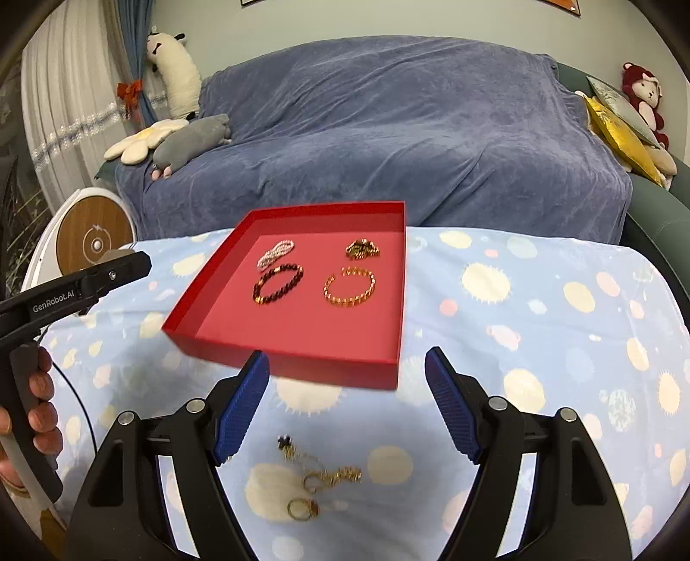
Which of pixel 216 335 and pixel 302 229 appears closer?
pixel 216 335

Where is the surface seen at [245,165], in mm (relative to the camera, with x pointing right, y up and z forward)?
(-353, 404, 829)

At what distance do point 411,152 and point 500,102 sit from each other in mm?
627

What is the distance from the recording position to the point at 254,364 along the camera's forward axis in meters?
0.097

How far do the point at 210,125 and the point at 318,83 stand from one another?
565mm

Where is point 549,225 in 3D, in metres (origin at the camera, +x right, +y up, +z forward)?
(0.651, 0.177, 0.651)

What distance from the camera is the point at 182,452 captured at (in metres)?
0.050

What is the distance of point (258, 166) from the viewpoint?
816 mm

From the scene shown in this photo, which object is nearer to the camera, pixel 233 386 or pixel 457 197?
pixel 233 386

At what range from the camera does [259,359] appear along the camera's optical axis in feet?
0.330

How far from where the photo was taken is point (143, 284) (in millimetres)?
373

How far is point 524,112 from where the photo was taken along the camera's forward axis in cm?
76.8

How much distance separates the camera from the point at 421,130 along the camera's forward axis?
0.799 m

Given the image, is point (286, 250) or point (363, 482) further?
point (286, 250)

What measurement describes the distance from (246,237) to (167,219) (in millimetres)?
870

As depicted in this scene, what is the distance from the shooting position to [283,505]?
14.3cm

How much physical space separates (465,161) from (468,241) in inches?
18.50
